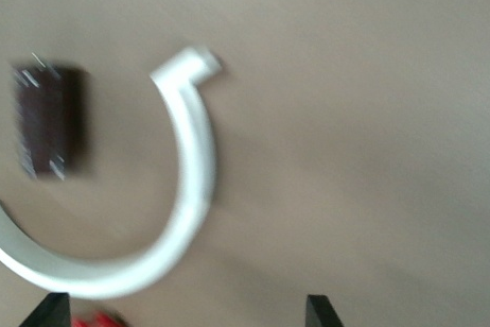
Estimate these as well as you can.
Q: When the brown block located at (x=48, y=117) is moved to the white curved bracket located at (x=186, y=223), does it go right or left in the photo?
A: Right
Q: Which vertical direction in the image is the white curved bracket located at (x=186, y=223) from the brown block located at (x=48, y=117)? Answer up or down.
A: Down
